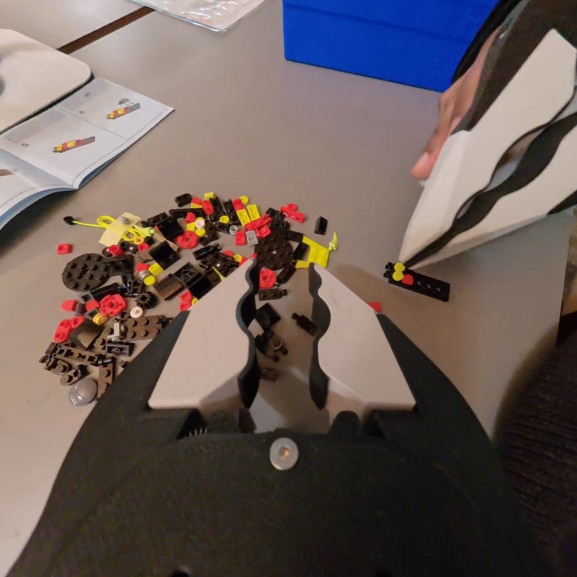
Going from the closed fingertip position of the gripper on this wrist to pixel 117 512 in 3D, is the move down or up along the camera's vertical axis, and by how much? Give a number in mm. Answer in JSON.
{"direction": "down", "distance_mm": 54}

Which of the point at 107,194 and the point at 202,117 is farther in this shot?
the point at 202,117

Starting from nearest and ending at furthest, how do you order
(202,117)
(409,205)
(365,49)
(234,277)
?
(234,277), (409,205), (202,117), (365,49)

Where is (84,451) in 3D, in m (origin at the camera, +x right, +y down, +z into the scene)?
(-0.045, 0.036, 0.054)

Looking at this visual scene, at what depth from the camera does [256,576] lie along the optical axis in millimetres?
36

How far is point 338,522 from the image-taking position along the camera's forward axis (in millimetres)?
41

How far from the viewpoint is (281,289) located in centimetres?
18.7

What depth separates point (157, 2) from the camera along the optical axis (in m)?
0.349

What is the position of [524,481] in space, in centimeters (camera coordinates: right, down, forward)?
(12.3, 10.1, 12.6)

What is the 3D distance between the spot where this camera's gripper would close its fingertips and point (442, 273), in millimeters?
141

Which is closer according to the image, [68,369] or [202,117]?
[68,369]

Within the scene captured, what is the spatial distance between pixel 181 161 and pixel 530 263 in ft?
1.097

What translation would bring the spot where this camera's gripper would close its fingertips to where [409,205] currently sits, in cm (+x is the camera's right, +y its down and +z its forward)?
(11.6, -6.5, 8.0)

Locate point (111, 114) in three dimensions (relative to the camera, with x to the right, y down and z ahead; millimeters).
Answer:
(-187, -184, 255)

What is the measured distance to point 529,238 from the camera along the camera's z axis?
22.5 cm

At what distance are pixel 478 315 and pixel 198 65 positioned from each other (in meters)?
0.411

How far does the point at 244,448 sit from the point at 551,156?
6.54 inches

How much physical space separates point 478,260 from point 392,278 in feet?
0.284

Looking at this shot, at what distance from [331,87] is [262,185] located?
18.3 centimetres

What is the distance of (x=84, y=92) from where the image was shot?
0.266m

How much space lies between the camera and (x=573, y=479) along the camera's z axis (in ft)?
0.378

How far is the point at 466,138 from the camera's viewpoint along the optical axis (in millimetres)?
107

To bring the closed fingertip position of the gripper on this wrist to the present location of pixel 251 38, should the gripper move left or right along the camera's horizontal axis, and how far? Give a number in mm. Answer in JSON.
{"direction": "left", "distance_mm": 50}

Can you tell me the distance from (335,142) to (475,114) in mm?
180

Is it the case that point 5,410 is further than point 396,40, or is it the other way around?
point 396,40

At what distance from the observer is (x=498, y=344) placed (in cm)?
18.3

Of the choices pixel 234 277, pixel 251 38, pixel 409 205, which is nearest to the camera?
pixel 234 277
